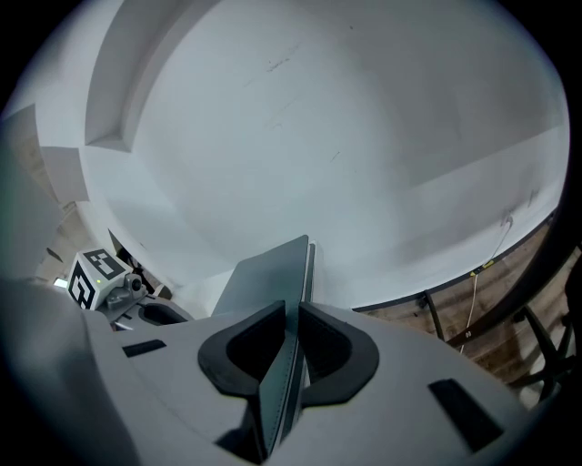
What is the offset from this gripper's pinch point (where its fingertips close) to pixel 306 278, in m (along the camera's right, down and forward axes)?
(0.020, -0.011, 0.020)

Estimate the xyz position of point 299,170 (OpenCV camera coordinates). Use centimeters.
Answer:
(1.8, -14.7, 30.3)

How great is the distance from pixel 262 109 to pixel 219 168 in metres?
0.18

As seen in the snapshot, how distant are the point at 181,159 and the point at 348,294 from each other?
84.5 cm

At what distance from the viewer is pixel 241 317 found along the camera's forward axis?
0.261ft

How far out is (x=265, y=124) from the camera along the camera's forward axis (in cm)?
24.6

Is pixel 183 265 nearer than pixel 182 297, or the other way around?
pixel 182 297

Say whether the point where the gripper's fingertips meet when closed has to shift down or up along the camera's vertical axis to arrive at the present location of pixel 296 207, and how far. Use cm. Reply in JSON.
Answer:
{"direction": "up", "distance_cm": 12.5}

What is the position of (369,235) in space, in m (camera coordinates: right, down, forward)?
(0.232, 0.005, 0.379)

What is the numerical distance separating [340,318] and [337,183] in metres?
0.30

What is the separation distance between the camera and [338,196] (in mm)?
325

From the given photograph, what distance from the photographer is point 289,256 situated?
15.2 centimetres

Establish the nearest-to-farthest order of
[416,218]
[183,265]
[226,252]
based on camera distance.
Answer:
[416,218]
[183,265]
[226,252]

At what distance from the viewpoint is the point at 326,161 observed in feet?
0.92

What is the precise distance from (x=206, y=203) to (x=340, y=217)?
0.41 meters

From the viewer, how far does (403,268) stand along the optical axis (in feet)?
1.46

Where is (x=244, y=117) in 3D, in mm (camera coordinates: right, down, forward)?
(-104, -253, 239)

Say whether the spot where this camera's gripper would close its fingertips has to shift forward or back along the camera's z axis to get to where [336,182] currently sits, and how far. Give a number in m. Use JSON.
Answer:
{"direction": "forward", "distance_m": 0.198}

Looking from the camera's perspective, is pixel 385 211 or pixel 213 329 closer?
pixel 213 329

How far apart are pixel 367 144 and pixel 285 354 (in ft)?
1.19

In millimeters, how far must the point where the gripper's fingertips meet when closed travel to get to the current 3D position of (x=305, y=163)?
283

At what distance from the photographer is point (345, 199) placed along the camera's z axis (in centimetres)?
32.8

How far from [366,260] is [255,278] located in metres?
0.42

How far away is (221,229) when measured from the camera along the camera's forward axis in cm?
46.4

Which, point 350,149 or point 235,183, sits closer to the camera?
point 350,149

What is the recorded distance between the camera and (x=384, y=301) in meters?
0.62

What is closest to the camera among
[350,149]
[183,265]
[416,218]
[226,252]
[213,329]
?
[213,329]
